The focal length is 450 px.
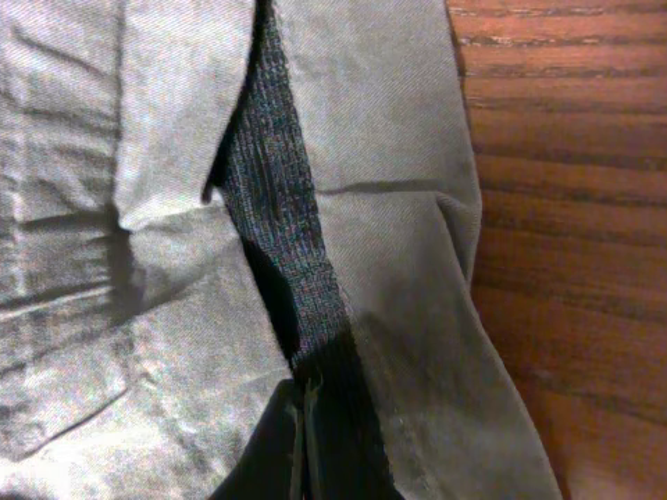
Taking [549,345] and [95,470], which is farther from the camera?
[95,470]

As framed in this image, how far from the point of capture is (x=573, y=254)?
82 millimetres

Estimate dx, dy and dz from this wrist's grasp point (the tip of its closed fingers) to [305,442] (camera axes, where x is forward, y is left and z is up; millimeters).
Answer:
(-24, -3, 4)

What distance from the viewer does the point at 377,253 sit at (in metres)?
0.09

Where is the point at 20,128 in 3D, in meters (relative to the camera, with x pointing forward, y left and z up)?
(0.119, 0.088, 0.034)

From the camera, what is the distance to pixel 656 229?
3.07 inches

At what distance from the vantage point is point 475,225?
86 mm

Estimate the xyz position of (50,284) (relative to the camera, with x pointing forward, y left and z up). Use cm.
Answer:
(11.9, 7.9, -0.9)

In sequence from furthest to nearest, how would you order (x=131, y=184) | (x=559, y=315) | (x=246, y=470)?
1. (x=131, y=184)
2. (x=559, y=315)
3. (x=246, y=470)

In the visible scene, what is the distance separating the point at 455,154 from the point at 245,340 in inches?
2.39

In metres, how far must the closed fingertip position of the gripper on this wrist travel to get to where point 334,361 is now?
0.01

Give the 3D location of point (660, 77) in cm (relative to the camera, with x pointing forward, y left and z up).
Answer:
(7.6, -5.3, 2.8)

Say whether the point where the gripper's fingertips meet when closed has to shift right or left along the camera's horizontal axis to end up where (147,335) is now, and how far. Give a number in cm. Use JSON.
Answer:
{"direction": "left", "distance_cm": 4.0}

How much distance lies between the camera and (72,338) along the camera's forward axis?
11.7cm

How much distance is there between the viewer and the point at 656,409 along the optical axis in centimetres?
8.0

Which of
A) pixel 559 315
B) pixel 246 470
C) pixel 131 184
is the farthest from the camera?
pixel 131 184

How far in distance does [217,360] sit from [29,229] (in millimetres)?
68

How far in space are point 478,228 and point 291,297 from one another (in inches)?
1.63

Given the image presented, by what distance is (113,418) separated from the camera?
11.6cm

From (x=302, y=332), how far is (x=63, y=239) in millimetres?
73

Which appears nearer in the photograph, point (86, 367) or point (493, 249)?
point (493, 249)

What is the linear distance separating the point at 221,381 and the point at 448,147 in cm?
7.3

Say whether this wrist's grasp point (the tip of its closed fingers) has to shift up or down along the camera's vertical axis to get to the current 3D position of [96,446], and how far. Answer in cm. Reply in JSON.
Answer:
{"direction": "down", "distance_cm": 2.0}

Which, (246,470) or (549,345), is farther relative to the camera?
(549,345)

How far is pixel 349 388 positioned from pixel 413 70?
6.6 centimetres

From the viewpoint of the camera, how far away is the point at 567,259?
8.2 cm

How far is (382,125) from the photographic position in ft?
0.29
